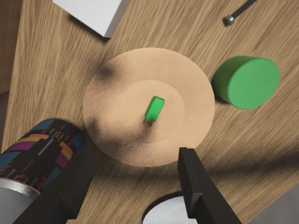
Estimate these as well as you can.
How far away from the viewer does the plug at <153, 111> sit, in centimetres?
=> 20.4 centimetres
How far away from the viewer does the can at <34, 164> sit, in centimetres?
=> 14.1 centimetres
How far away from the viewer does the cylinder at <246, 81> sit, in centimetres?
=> 17.0 centimetres
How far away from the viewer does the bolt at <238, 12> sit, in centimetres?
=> 16.6 centimetres
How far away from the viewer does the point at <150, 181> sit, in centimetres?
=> 28.4 centimetres
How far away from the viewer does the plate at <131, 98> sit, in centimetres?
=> 20.5 centimetres
